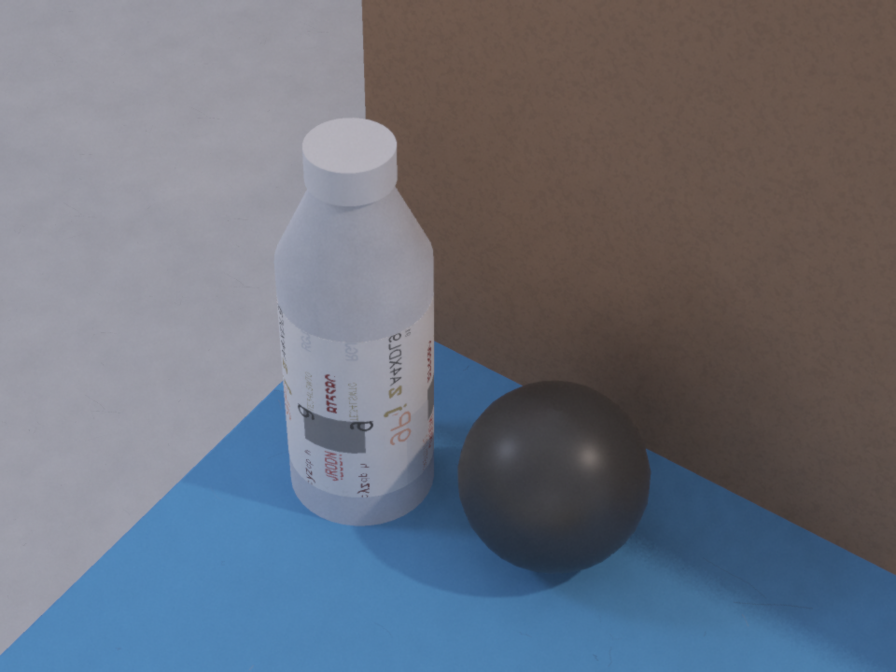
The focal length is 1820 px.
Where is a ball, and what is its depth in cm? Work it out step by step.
Position in the image: (553, 477)
Edge pixels: (467, 434), (639, 520)
Span in the image = √((639 - 467)² + (520 - 434)²) = 192 px
Actual span ≈ 6.5 cm
Depth = focal length × actual span / span in the image = 1820 × 6.5 / 192 = 61.6 cm
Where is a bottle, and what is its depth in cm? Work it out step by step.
Position in the image: (357, 331)
Edge pixels: (279, 323), (433, 319)
Span in the image = √((433 - 279)² + (323 - 319)²) = 154 px
Actual span ≈ 5.2 cm
Depth = focal length × actual span / span in the image = 1820 × 5.2 / 154 = 61.5 cm
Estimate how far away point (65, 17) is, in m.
2.36
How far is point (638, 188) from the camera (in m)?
0.61
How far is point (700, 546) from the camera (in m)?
0.65
